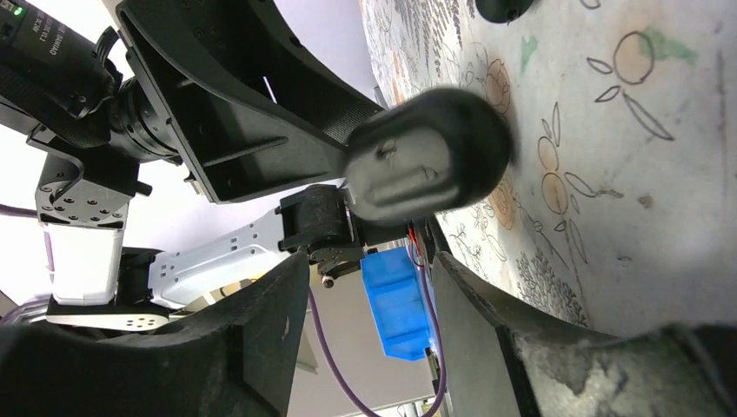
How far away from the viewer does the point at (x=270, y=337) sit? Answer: 9.4 centimeters.
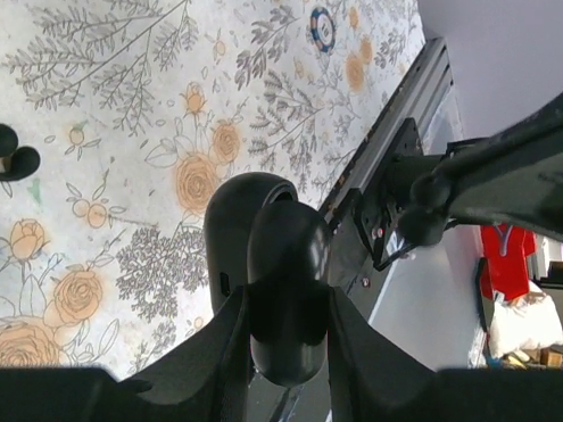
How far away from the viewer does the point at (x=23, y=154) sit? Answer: 22.4 centimeters.
